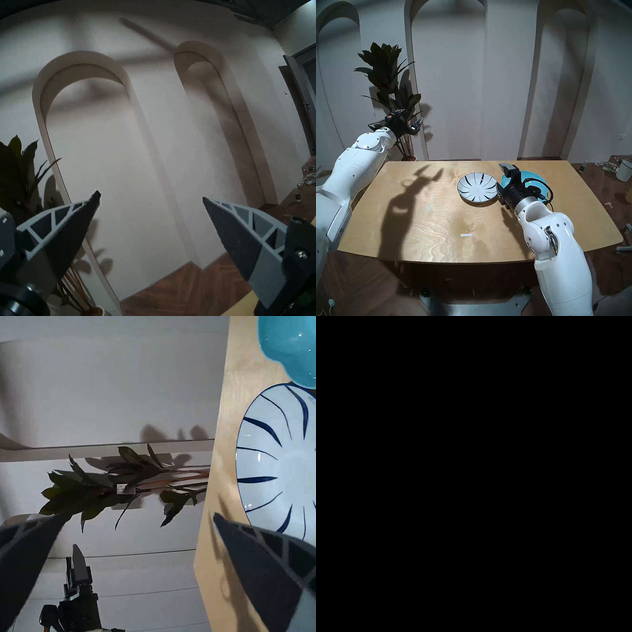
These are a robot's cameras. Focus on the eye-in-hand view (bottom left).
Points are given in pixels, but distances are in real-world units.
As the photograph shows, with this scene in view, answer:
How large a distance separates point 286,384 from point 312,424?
52 mm

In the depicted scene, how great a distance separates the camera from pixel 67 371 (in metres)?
1.433

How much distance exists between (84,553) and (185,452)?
5.031 feet

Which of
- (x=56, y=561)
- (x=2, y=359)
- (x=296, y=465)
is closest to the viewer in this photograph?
(x=296, y=465)

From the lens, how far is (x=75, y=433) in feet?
5.511

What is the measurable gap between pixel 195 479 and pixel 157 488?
309 millimetres

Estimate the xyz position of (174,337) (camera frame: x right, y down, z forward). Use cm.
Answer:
(12.0, -89.4, 142.2)

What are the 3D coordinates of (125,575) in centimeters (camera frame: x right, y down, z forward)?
(-32.0, 104.6, 233.9)

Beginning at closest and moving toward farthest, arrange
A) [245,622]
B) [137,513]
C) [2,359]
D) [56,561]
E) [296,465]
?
1. [296,465]
2. [245,622]
3. [2,359]
4. [137,513]
5. [56,561]

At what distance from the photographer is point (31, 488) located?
164.9cm

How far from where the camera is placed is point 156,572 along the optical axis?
2.385m

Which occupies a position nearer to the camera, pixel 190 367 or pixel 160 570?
pixel 190 367

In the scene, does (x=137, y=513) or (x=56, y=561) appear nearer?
(x=137, y=513)

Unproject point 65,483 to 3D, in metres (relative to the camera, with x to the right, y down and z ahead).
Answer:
(-0.580, 0.070, 1.414)

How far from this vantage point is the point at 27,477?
1.596m

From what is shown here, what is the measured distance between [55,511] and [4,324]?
1.150m

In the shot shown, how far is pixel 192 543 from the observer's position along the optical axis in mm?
2482

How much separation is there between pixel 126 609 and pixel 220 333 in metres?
2.615

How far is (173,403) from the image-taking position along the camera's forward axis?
167.2cm

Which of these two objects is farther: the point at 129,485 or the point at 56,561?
the point at 56,561

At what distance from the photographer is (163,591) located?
2.520 metres

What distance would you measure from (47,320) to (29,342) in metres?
0.296

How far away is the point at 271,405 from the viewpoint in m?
0.282
